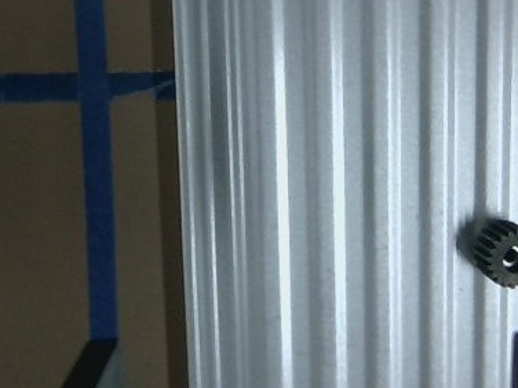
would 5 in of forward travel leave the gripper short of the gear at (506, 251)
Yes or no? No.
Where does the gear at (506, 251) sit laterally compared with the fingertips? 72 mm to the right.
